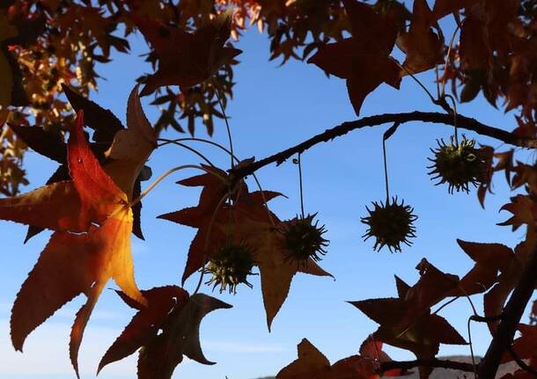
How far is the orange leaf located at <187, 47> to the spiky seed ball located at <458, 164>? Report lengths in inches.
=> I'd say 7.1 in.
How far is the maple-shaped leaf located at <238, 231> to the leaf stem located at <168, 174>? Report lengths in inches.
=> I'd say 3.1 in.
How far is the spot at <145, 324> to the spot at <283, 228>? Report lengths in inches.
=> I'd say 4.2 in.
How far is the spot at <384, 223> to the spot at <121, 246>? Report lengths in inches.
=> I'd say 6.5 in.
